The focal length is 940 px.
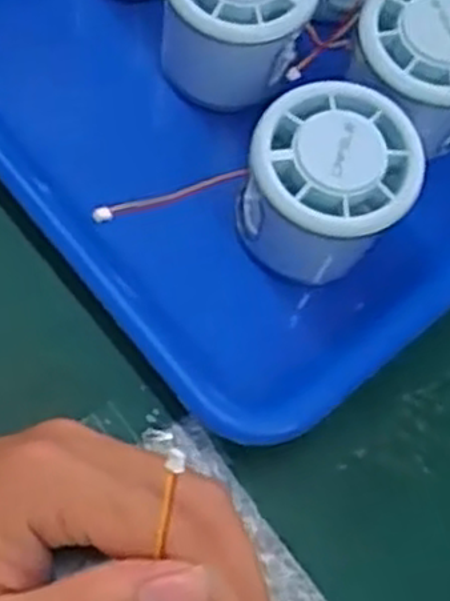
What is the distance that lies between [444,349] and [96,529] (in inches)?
6.71

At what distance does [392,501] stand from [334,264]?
0.288ft

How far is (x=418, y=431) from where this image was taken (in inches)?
13.98

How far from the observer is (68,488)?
9.85 inches

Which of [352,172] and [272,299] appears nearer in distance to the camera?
[352,172]

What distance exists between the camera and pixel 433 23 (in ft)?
1.127

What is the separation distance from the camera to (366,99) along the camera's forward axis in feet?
1.078

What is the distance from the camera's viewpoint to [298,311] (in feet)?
1.175

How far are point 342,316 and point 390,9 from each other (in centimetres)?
11.4

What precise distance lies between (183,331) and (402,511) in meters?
0.100

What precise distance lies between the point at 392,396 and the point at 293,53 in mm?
137

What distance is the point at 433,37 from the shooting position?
342 mm

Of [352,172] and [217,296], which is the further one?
[217,296]

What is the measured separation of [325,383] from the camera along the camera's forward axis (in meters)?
0.329

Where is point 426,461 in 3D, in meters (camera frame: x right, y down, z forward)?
(0.072, 0.057, 0.352)

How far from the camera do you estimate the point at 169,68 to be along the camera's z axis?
1.244 ft

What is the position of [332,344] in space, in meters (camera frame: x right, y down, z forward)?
(0.038, 0.015, 0.343)

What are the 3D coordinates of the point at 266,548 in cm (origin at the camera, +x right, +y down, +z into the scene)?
(1.4, 8.3, 32.7)

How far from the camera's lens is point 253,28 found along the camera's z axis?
1.103 feet

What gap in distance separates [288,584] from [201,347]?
8.6 centimetres
